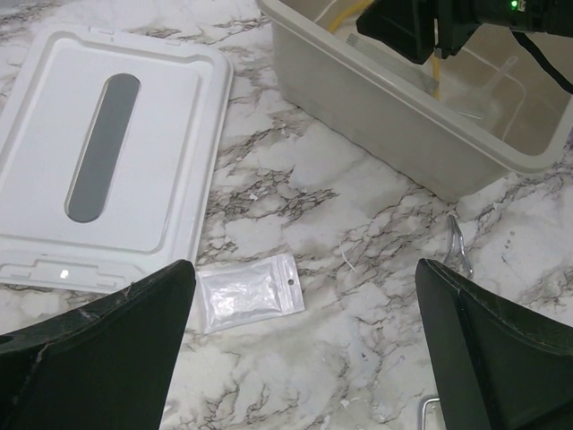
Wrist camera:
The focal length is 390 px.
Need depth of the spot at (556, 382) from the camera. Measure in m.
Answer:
About 0.058 m
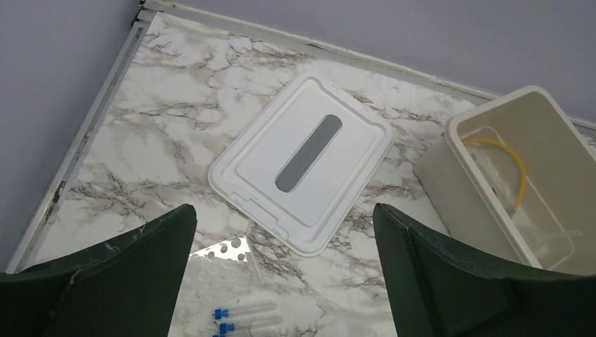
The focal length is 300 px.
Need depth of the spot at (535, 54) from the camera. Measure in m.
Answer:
About 0.551 m
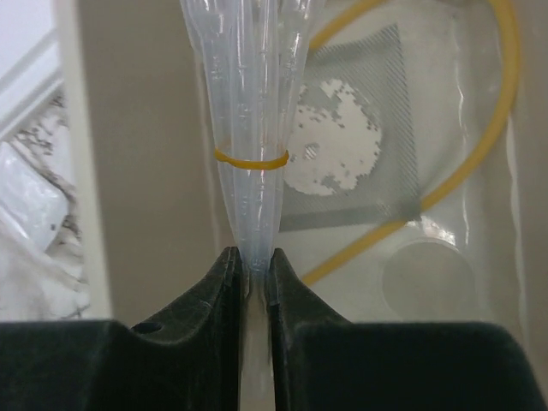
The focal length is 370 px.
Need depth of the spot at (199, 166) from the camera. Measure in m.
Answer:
About 0.236 m
